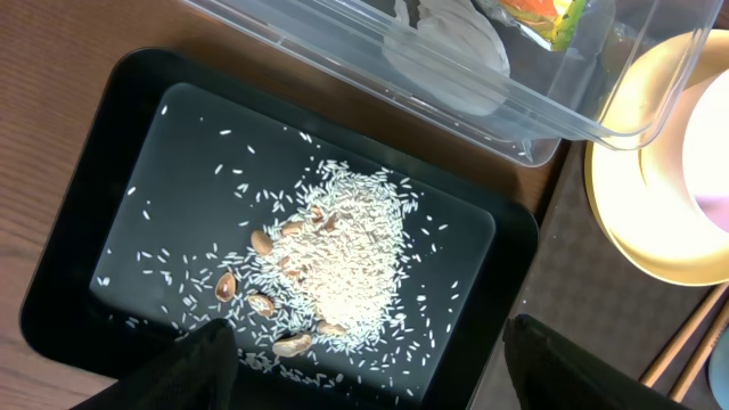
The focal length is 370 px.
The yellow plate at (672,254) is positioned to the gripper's right.
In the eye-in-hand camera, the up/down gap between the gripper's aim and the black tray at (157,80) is 42 mm up.
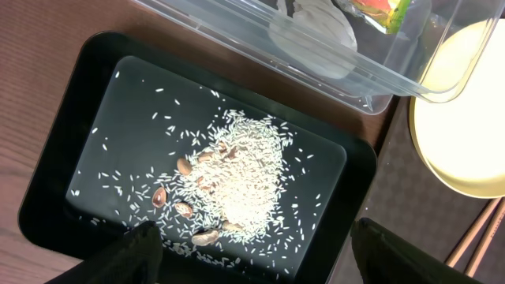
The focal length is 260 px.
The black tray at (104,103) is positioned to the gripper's left.
